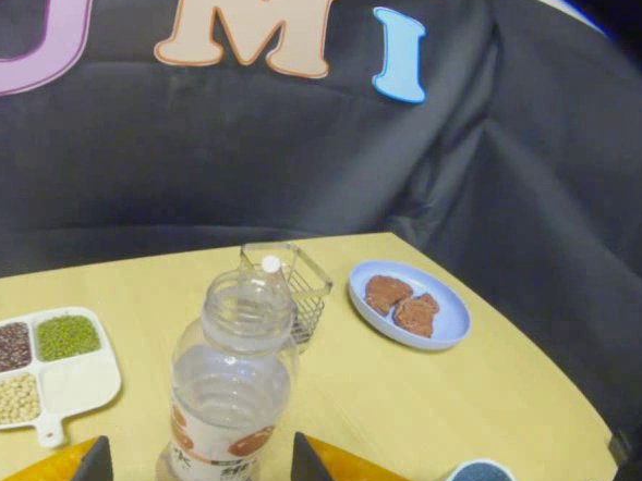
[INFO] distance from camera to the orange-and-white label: 144 millimetres.
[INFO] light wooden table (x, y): [486, 415]
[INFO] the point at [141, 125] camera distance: 503 millimetres.
